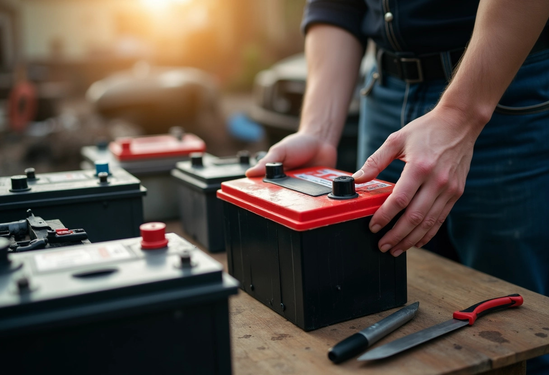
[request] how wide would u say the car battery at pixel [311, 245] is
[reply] roughly 18.7 centimeters
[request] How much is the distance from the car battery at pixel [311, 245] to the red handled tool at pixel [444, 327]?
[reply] roughly 18.4 centimeters
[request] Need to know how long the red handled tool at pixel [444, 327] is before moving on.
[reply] roughly 20.6 centimeters
